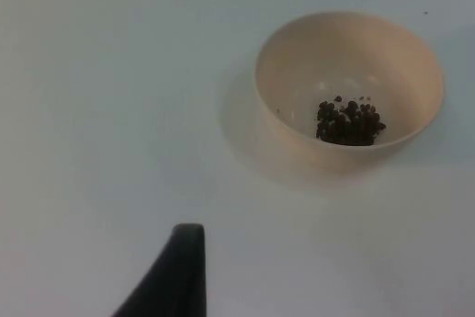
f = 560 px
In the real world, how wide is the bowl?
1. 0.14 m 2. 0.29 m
1. 0.14 m
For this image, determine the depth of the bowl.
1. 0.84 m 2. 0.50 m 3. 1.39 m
2. 0.50 m
